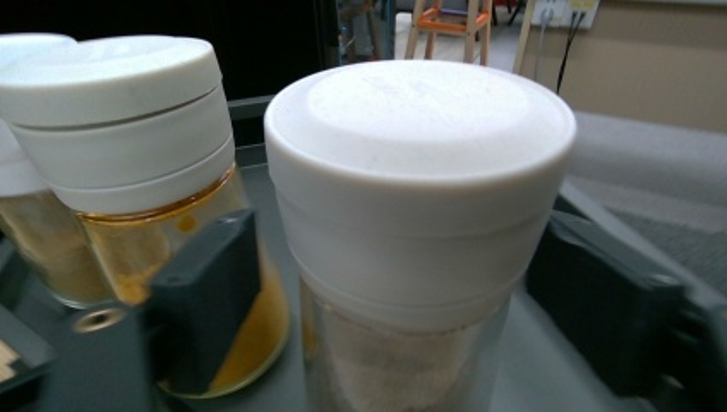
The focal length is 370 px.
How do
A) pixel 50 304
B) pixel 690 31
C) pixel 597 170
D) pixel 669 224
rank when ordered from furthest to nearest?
pixel 597 170
pixel 669 224
pixel 690 31
pixel 50 304

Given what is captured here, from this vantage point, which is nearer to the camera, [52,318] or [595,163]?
[52,318]

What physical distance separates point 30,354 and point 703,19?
1664 mm

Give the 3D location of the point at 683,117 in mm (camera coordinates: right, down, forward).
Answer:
(1118, -312, 1287)

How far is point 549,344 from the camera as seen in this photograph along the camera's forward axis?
179 mm

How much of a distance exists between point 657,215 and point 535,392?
163.4 centimetres

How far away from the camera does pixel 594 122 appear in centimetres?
204.4

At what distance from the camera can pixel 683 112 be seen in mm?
1283

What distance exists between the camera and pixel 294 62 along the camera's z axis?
135.6cm

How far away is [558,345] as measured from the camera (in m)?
0.178

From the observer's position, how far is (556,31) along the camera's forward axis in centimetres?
130.8

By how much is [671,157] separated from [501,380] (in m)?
2.136

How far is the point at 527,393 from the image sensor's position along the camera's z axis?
161 millimetres

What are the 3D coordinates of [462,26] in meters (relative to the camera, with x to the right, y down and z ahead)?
(0.422, -0.764, 1.569)

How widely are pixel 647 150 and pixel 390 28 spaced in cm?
140.3

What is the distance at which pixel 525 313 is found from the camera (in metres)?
0.194

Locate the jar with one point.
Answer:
[420, 224]

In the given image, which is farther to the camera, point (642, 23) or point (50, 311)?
point (642, 23)
